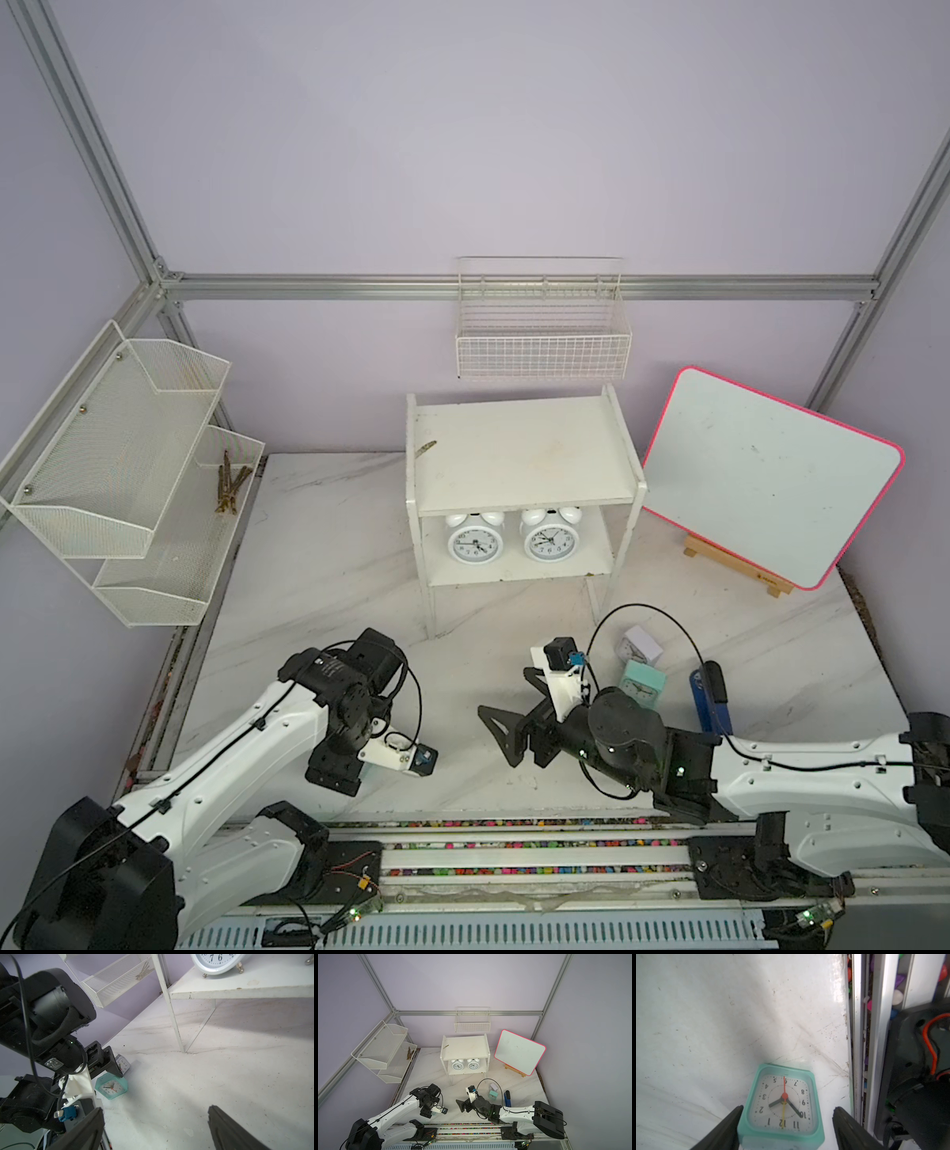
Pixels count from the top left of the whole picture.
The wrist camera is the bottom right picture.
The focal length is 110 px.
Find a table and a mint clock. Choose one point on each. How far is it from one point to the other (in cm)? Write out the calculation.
Table: pixel (703, 1021), depth ~ 9.8 cm
Mint clock: pixel (780, 1089), depth ~ 9.9 cm
Offset across the image ~ 8.9 cm
Depth offset = 9.9 - 9.8 = 0.1 cm
Distance = sqrt(offset across the image**2 + depth offset**2) = sqrt(8.9**2 + 0.1**2) = 8.9 cm
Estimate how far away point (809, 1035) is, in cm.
10.4
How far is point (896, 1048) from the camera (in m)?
0.103
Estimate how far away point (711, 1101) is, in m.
0.152
